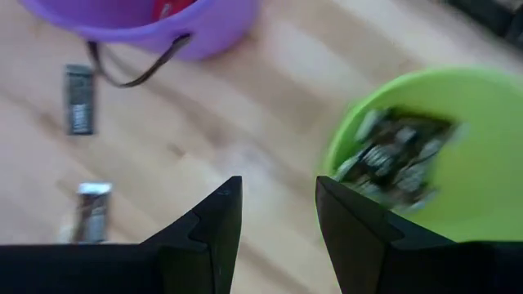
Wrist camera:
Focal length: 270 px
Query: side-to-side offset of the green bucket at pixel x=482, y=196 from fingertips
(in mm) Positive means right.
Result: 167
Query: The green bucket at pixel x=482, y=196 is how far from the camera? (in mm)
Result: 210
